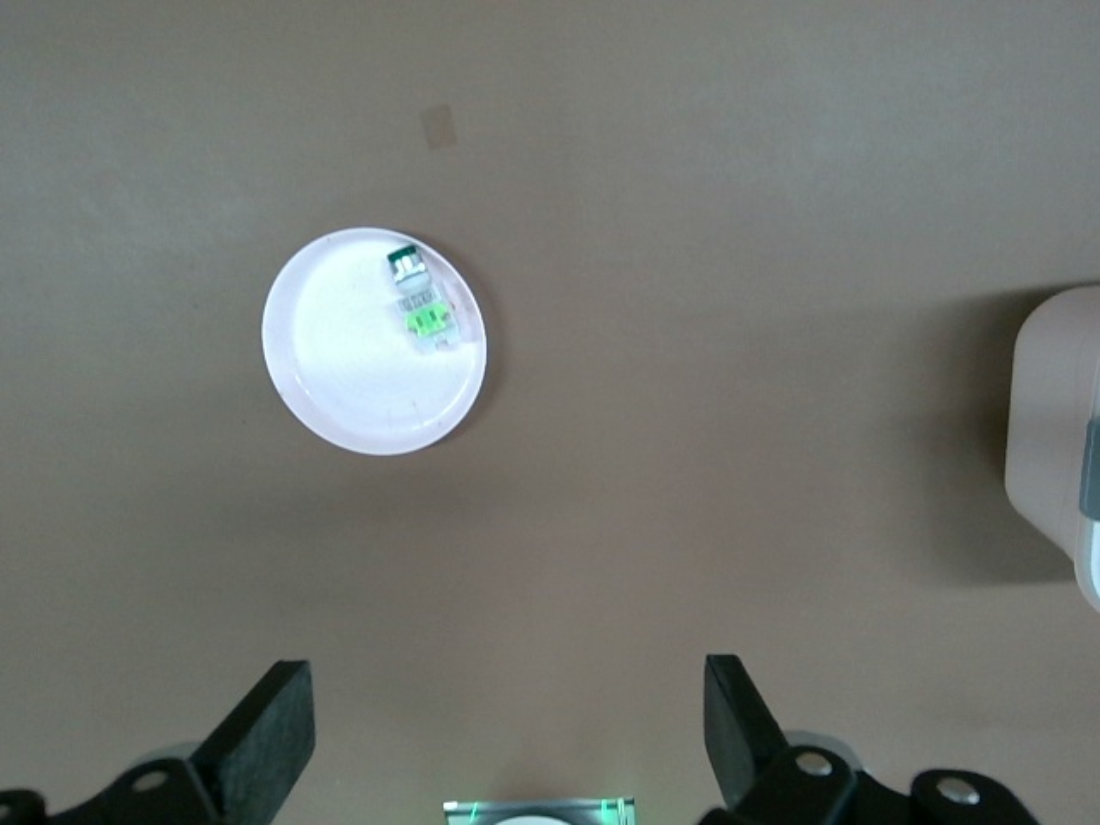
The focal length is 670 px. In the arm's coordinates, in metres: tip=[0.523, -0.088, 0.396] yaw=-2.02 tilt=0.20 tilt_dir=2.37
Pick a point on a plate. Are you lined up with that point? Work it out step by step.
Plate: at (349, 370)
Going straight down, the gripper lands at: (573, 360)
Error right in the image ≈ -0.189 m
Error up in the image ≈ -0.007 m
Image right, in the arm's axes = (cos(yaw), sin(yaw)) = (cos(-2.02), sin(-2.02)) = (-0.434, -0.901)
Image up, in the arm's axes = (-sin(yaw), cos(yaw)) = (0.901, -0.434)
Move = error right × image right + error up × image up = -0.189 × (-0.434, -0.901) + (-0.007) × (0.901, -0.434) = (0.076, 0.173) m
Goal = tip + move = (0.523, -0.088) + (0.076, 0.173) = (0.599, 0.085) m
Distance to move = √(0.076² + 0.173²) = 0.189 m
Lined up (within 0.02 m)? 0.189 ≥ 0.02, so no
